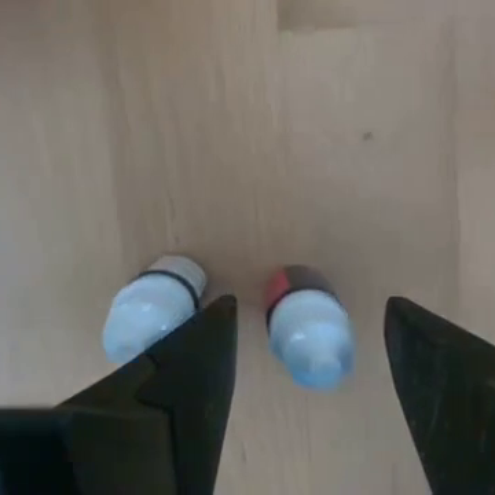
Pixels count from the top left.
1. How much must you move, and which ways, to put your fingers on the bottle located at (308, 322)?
0.1 inches left, then 0.3 inches up, then 0.6 inches back.
